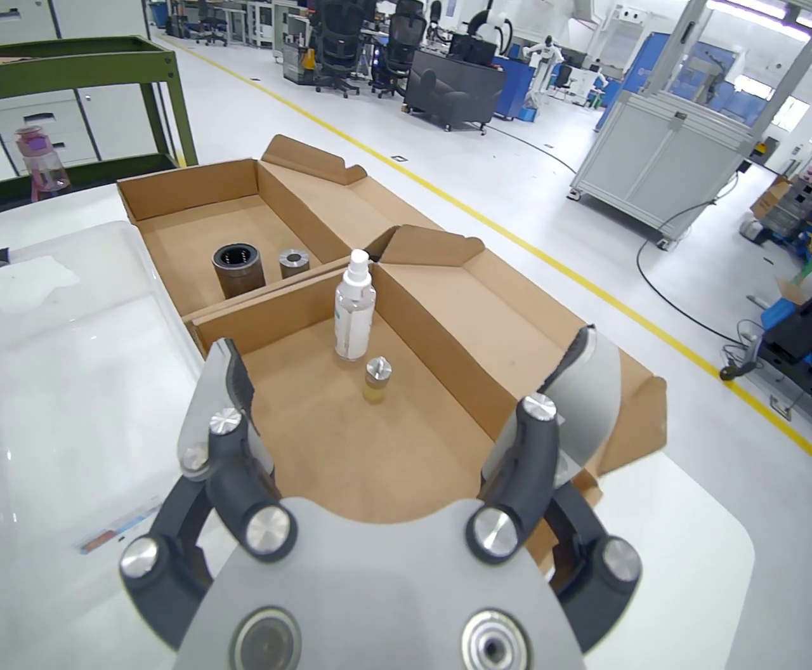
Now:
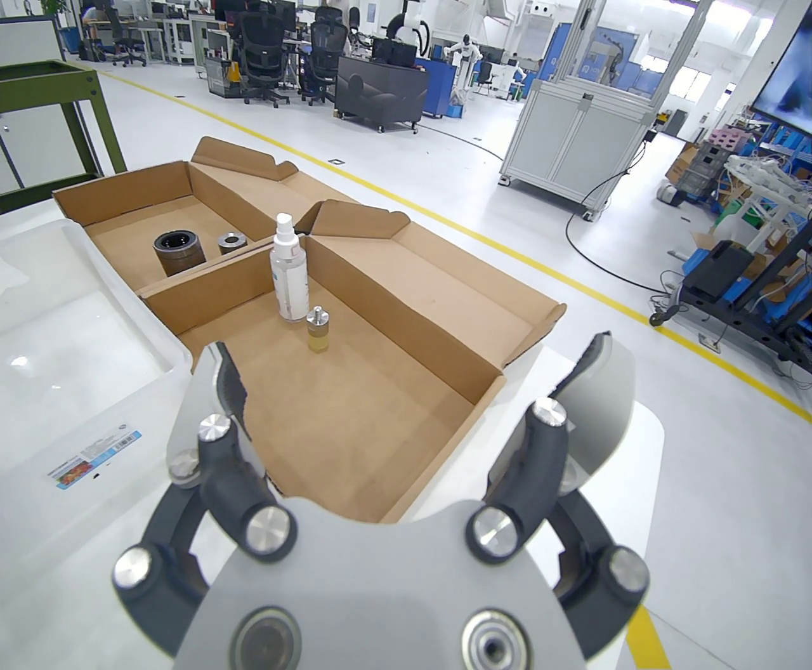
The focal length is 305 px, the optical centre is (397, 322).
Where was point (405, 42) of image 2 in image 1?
[485, 40]
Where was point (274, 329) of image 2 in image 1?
[327, 367]
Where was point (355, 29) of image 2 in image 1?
[435, 23]
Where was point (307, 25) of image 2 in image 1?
[385, 16]
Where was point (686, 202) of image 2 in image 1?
[771, 241]
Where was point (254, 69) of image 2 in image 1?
[329, 57]
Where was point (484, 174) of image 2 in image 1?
[552, 185]
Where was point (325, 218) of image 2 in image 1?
[397, 244]
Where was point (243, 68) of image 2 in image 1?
[319, 55]
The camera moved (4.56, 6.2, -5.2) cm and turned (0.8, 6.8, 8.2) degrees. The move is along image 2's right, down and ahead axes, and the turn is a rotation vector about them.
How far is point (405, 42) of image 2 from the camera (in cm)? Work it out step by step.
In image 1: (485, 40)
Lens distortion: too large to triangulate
Depth by eye ~ 307.4 cm
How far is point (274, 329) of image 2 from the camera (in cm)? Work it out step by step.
In image 1: (327, 367)
Lens distortion: small
Corrected for the turn = (327, 367) rotated by (-0.8, -6.8, -8.2) degrees = (295, 385)
Parallax in y = 385 - 329 = 56 px
Pixels from centre = 385 - 322 = 63 px
Depth = (focal length * move down - pixels from centre * move ahead) / parallax = (305 * 6.2 - 63 * (-5.2)) / 56 = (1891 - (-327.6)) / 56 = 2218.6 / 56 = 39.6 cm
